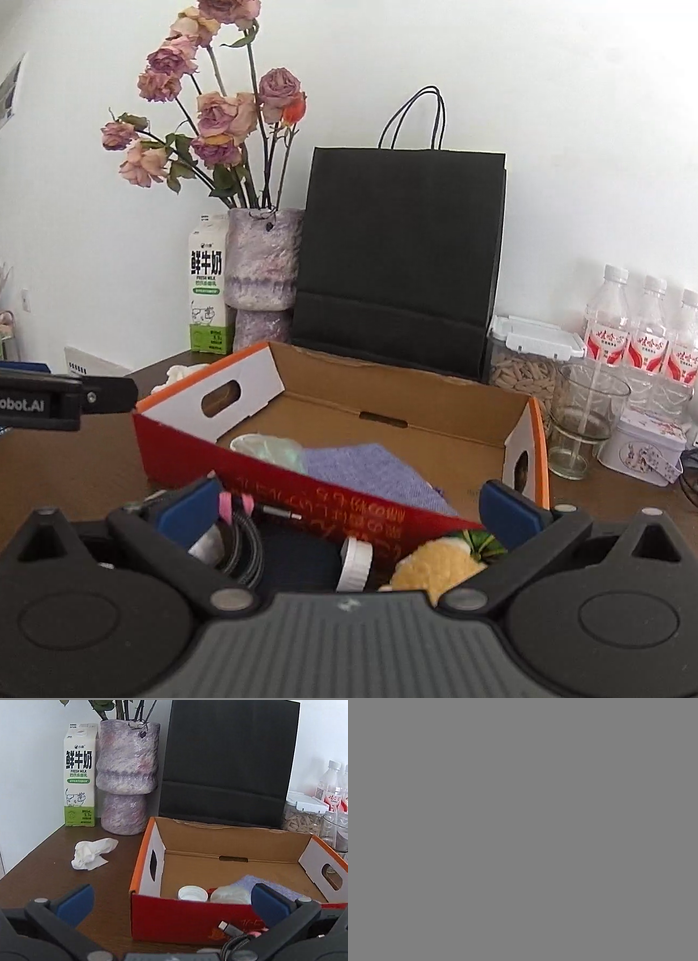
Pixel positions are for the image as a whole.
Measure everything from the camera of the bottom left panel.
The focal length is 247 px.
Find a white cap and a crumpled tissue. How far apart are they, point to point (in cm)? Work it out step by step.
White cap: at (193, 893), depth ~ 33.3 cm
Crumpled tissue: at (91, 853), depth ~ 40.4 cm
Gap in the image plane ~ 17.3 cm
Depth gap = 40.4 - 33.3 = 7.1 cm
Distance = sqrt(gap in the image plane**2 + depth gap**2) = sqrt(17.3**2 + 7.1**2) = 18.7 cm
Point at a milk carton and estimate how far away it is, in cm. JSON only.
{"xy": [79, 779], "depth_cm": 50.8}
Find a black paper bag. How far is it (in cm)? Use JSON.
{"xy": [228, 759], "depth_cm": 45.8}
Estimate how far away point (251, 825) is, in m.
0.492
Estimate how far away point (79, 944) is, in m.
0.065
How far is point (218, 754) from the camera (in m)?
0.458
